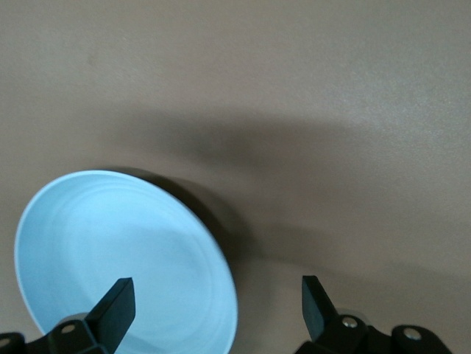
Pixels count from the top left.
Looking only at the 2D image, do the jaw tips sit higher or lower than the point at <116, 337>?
In the 2D image, the jaw tips appear higher than the point at <116, 337>.
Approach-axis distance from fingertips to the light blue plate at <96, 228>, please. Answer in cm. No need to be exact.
9 centimeters ahead.
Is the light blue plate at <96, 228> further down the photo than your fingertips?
No.
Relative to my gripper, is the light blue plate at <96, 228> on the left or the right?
The answer is left.
